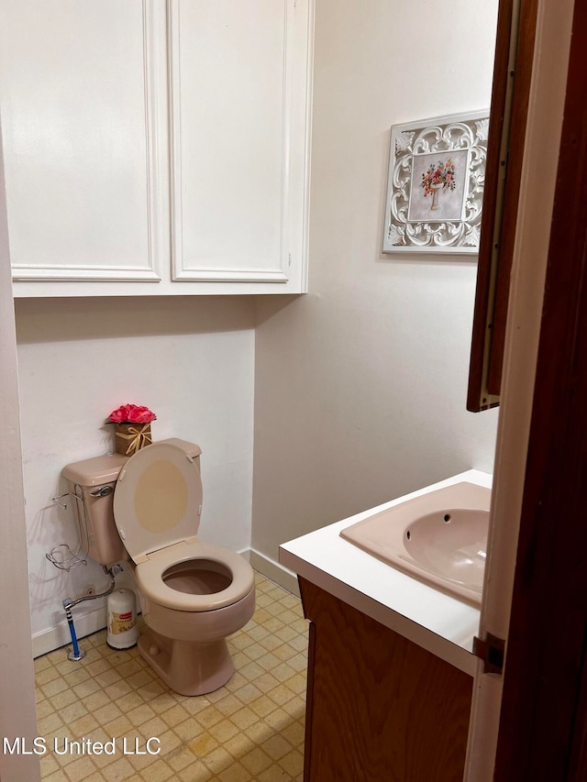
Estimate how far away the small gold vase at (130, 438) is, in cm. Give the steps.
Opposite edges: (113, 441), (152, 441)
Actual size ≈ 13.9 cm
Size in the image = 152 − 113 = 39 px
Focal length ≈ 580 px
Distance from the camera = focal length × actual size / size in the image = 580 × 13.9 / 39 = 206.7 cm
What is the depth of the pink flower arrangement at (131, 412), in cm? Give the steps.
Opposite edges: (107, 417), (156, 417)
Actual size ≈ 17.6 cm
Size in the image = 156 − 107 = 49 px
Distance from the camera = focal length × actual size / size in the image = 580 × 17.6 / 49 = 208.3 cm
